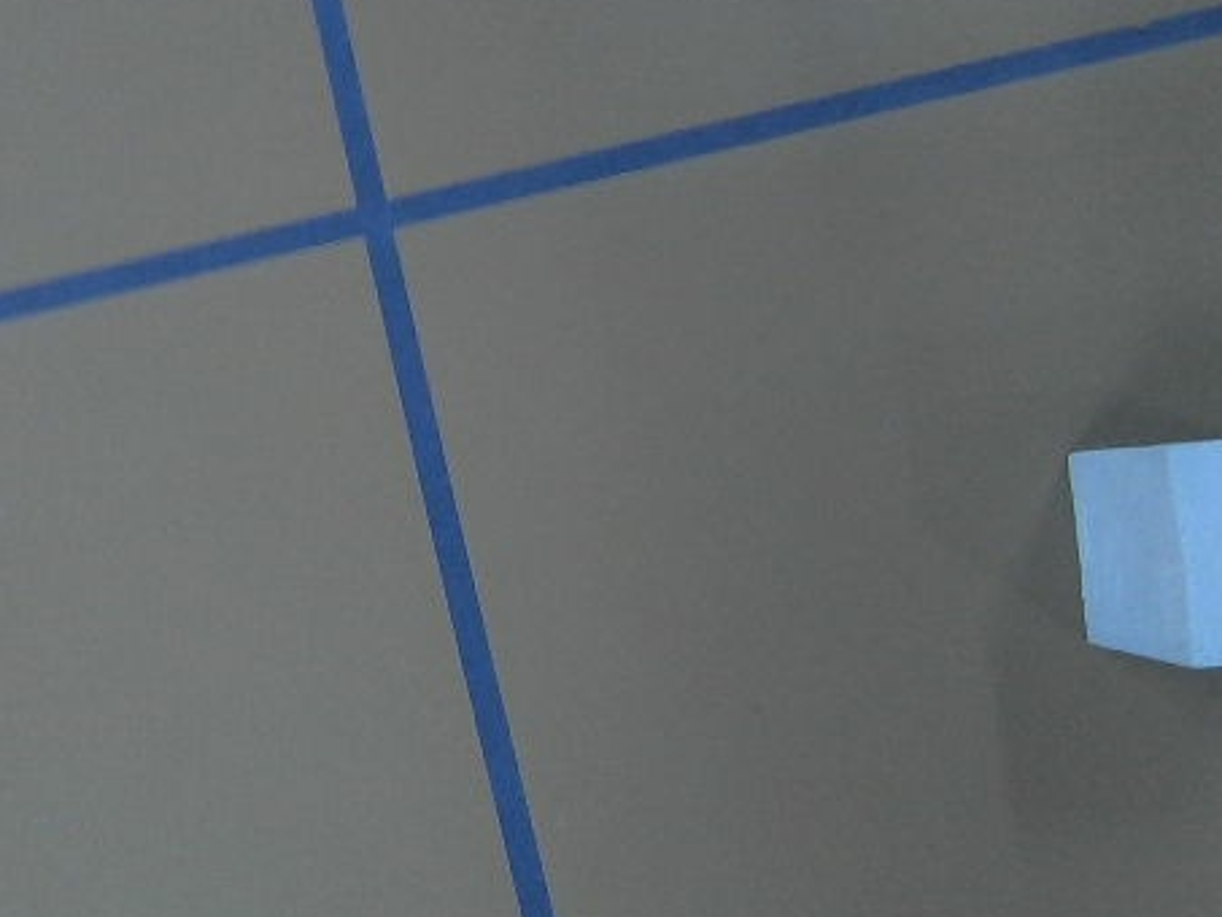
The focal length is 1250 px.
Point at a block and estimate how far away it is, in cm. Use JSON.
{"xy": [1204, 538], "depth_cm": 34.7}
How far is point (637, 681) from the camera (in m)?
0.406
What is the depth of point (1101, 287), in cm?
41.7
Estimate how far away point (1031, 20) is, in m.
0.424
